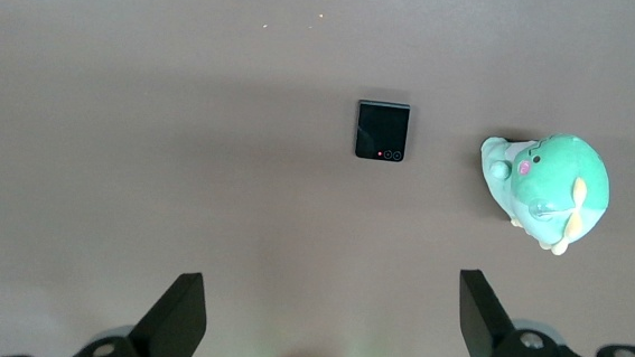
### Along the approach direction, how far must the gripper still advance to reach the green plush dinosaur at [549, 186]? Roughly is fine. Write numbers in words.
Twenty-nine centimetres.

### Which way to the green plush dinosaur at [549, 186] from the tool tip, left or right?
Right.

